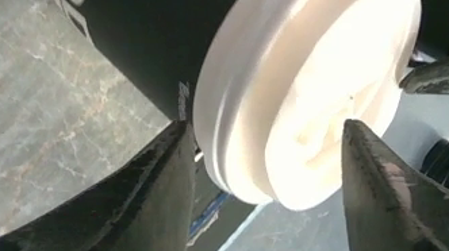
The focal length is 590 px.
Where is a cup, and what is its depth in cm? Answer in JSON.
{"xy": [249, 16], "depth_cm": 14.8}
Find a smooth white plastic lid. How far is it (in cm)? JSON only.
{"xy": [309, 53], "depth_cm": 14.5}
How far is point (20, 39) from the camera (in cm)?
22.2
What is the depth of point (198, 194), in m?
0.382
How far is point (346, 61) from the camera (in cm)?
16.2
